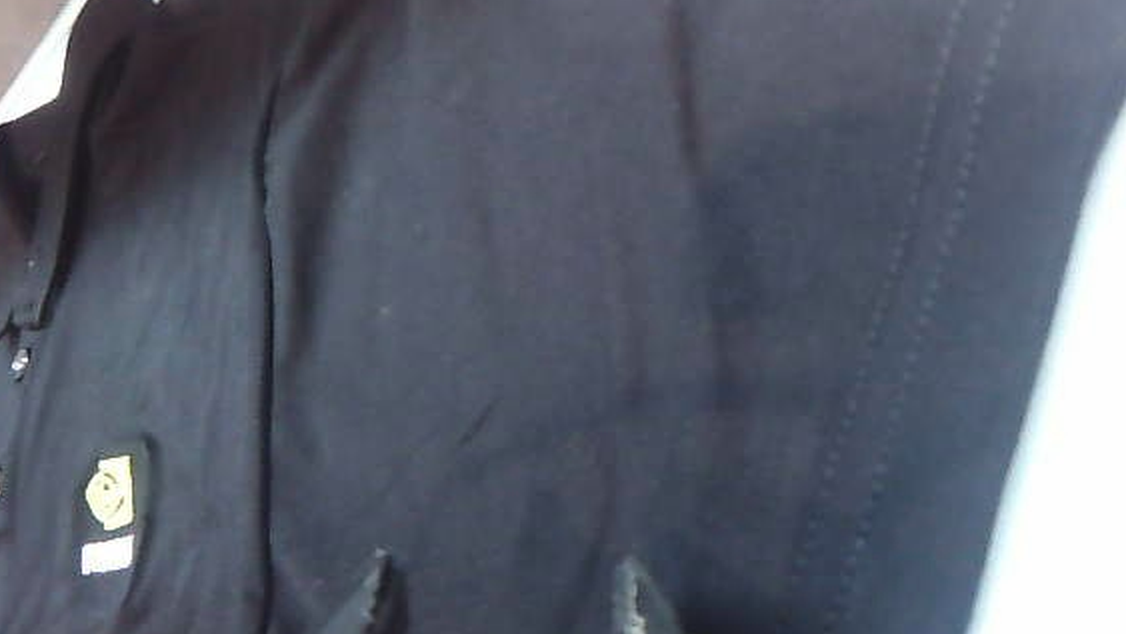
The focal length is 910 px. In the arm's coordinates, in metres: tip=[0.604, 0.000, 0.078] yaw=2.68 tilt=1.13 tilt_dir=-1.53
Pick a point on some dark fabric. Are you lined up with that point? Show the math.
Dark fabric: at (525, 231)
Where the gripper would land, going straight down: (688, 594)
Error right in the picture ≈ -0.031 m
Error up in the picture ≈ 0.056 m
Picture right, in the arm's axes = (cos(yaw), sin(yaw)) = (cos(2.68), sin(2.68)) = (-0.895, 0.445)
Picture up, in the arm's axes = (-sin(yaw), cos(yaw)) = (-0.445, -0.895)
Move = error right × picture right + error up × picture up = -0.031 × (-0.895, 0.445) + 0.056 × (-0.445, -0.895) = (0.003, -0.064) m
Target = tip + move = (0.604, 0.000) + (0.003, -0.064) = (0.607, -0.064) m
Length of the move = √(0.003² + (-0.064)²) = 0.064 m
Lined up (within 0.02 m)? 0.064 ≥ 0.02, so no
